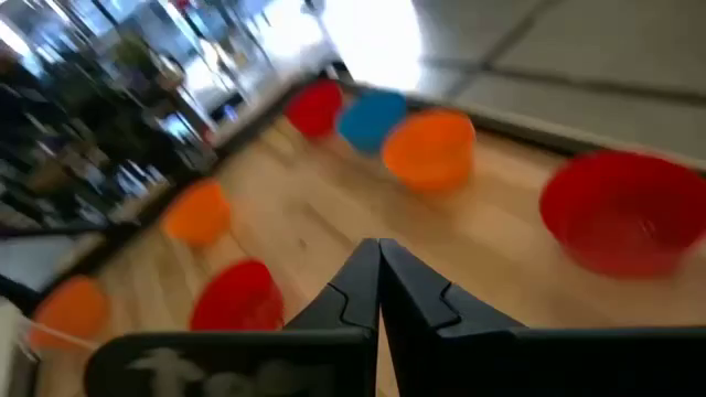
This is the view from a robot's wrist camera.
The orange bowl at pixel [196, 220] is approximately 0.10 m in width.
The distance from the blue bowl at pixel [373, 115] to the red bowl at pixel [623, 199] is 0.37 m.
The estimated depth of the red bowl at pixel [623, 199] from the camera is 0.34 m.
